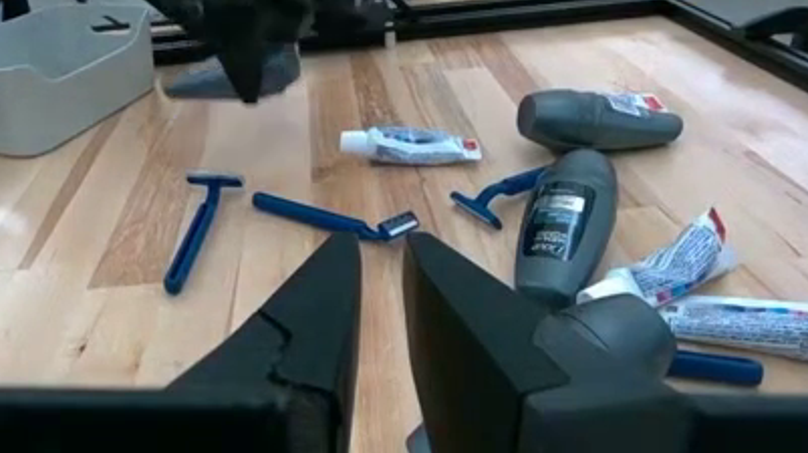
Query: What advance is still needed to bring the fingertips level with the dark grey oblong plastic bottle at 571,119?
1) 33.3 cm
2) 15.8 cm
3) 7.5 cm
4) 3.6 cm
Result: 1
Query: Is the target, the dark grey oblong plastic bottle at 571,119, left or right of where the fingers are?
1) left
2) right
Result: 2
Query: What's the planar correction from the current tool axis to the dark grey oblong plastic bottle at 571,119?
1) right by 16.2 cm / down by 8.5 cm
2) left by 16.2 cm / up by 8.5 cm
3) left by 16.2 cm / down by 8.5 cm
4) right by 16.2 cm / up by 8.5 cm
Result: 1
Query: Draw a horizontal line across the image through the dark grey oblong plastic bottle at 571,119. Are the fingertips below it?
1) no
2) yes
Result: 2
